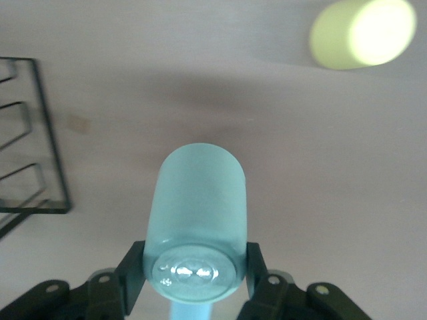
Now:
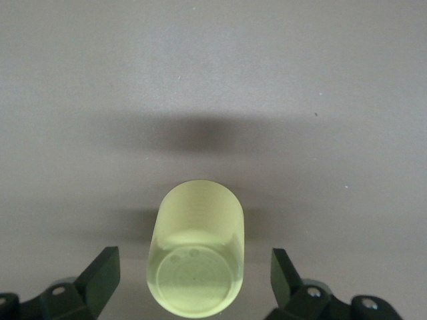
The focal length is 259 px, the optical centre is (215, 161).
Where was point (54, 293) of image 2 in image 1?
on the gripper
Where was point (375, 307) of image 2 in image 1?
on the gripper
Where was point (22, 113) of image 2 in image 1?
out of view
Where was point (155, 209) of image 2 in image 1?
[313, 20]
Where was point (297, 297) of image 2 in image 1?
on the gripper
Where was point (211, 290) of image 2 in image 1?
[393, 38]
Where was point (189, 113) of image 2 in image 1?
out of view
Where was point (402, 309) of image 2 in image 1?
out of view
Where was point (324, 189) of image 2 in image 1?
out of view
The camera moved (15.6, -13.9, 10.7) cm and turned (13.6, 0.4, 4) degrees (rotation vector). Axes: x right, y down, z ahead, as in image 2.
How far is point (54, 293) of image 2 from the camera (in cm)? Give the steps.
Match in image 1: it moves with the camera, so can't triangulate
Depth ≈ 10.4 cm
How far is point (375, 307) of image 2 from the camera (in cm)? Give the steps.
Match in image 1: it moves with the camera, so can't triangulate
Depth ≈ 9.3 cm
